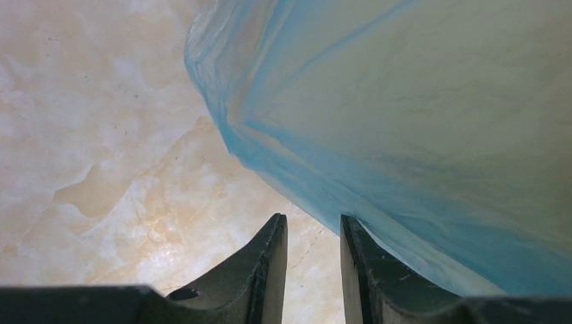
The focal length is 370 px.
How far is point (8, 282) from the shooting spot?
0.224m

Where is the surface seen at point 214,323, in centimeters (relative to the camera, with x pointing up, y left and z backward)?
(-2.0, 0.9, -4.5)

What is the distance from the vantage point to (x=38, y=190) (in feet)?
0.741

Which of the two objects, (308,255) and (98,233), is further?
(308,255)

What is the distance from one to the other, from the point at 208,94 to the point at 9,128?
4.42 inches

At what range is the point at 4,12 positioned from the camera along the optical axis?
0.212 m

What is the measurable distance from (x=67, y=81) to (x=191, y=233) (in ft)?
0.397

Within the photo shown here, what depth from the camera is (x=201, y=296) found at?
7.1 centimetres

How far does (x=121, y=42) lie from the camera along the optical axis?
0.236 metres

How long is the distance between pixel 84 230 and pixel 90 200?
19 mm

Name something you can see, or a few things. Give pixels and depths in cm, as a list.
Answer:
- beige marbled tabletop (71, 141): 23.0 cm

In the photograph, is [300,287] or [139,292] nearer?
[139,292]

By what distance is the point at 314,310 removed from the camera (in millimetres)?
313

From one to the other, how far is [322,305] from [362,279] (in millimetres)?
250

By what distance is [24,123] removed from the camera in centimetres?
22.0

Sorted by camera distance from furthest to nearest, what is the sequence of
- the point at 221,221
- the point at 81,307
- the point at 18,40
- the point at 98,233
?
1. the point at 221,221
2. the point at 98,233
3. the point at 18,40
4. the point at 81,307

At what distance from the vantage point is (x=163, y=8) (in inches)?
9.56

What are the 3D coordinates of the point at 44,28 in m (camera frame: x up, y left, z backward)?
(0.074, 0.135, -0.220)
